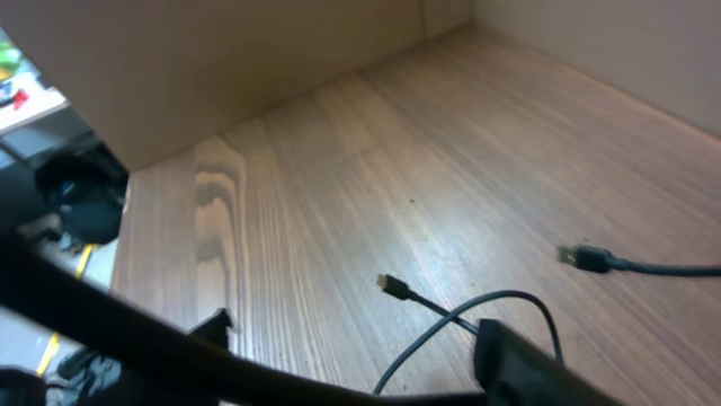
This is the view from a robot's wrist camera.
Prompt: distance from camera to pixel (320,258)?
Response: Roughly 462mm

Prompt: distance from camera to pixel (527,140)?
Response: Roughly 500mm

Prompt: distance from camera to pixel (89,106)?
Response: Roughly 636mm

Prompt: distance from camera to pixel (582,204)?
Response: Roughly 412mm

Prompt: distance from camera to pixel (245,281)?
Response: Roughly 473mm

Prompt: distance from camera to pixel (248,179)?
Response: Roughly 617mm

